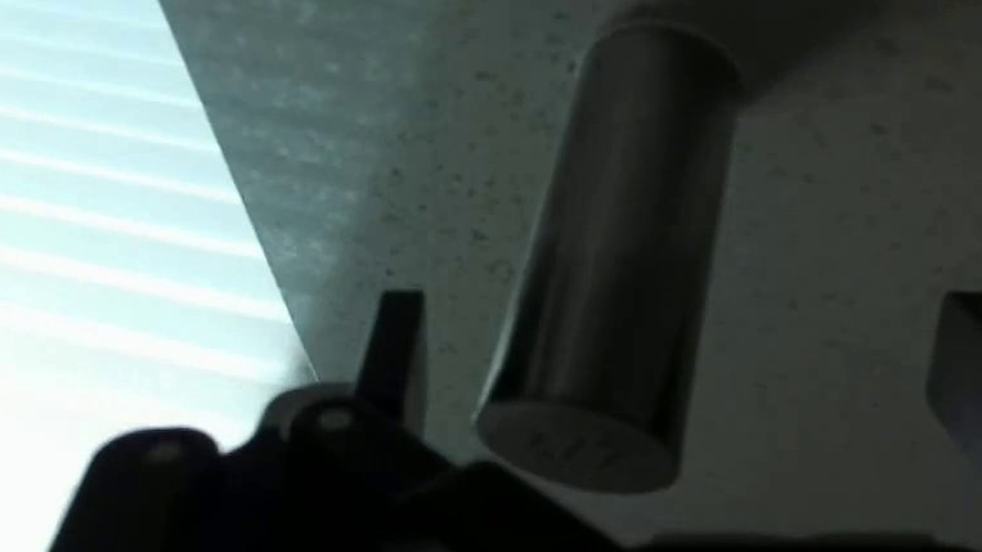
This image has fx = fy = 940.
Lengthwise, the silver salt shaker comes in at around 8 cm.
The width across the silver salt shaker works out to 3 cm.
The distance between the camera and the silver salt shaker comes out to 15 cm.
